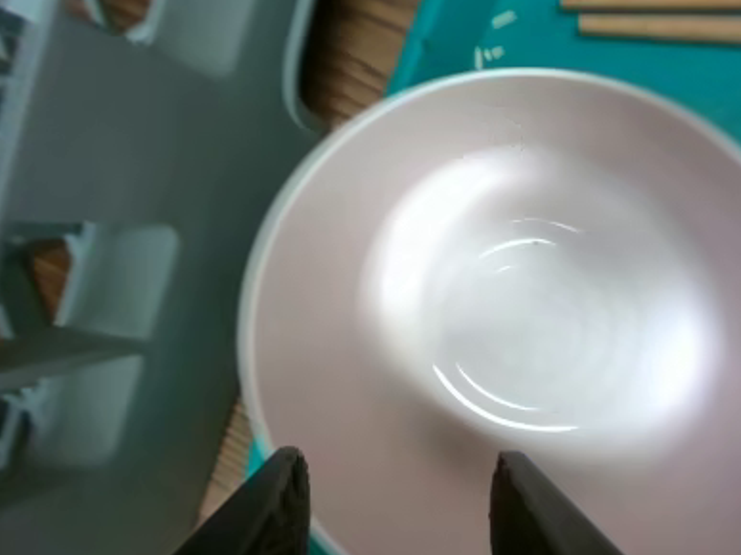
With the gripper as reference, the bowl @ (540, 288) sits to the right.
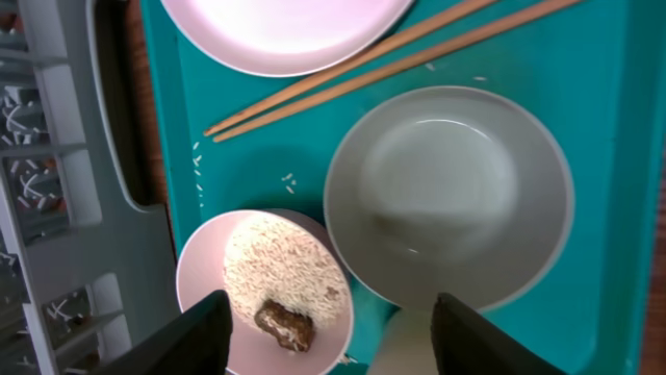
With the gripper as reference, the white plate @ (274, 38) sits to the left.
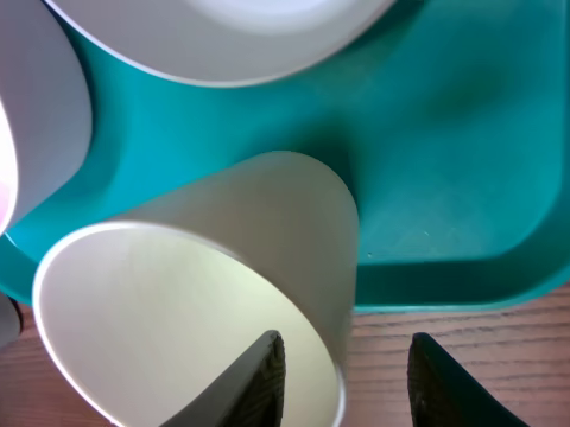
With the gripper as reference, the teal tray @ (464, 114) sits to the right.
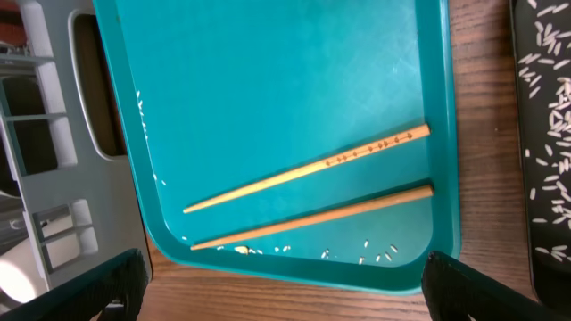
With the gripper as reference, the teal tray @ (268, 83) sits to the left.
